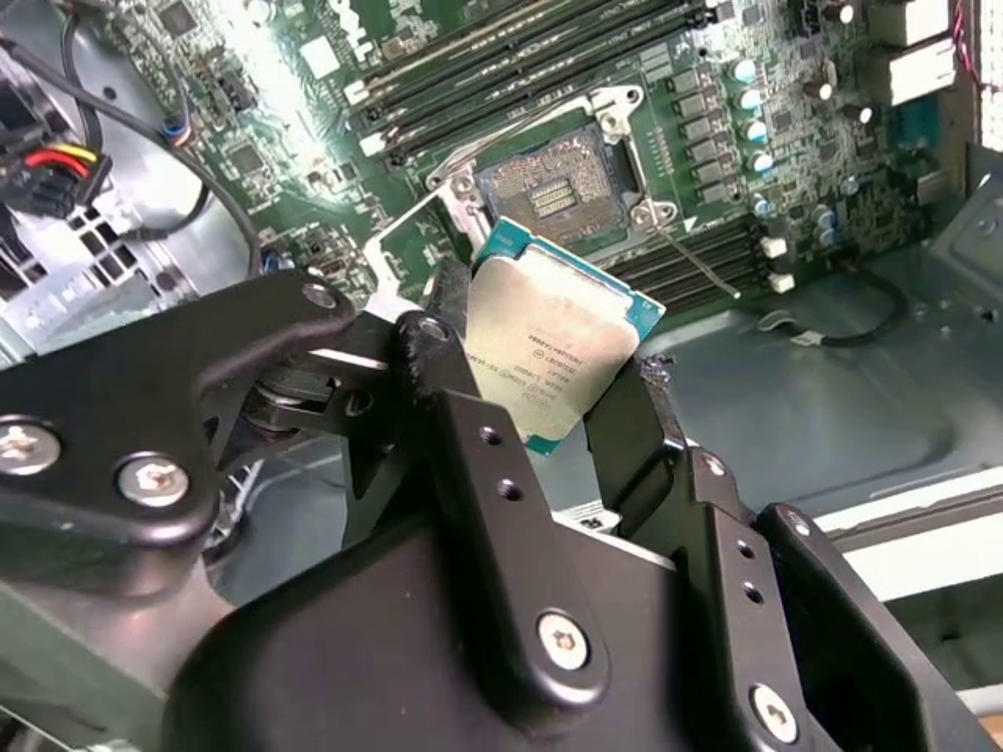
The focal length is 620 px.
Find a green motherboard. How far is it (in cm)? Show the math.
Position in the image: (635, 129)
Edge pixels: (204, 160), (930, 160)
Size in pixels = 930 − 204 = 726 px
True size ≈ 32.5 cm
Depth = focal length × true size / size in pixels = 620 × 32.5 / 726 = 27.8 cm
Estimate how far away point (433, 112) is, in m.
0.27
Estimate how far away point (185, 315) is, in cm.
8.3
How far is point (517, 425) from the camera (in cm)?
16.1
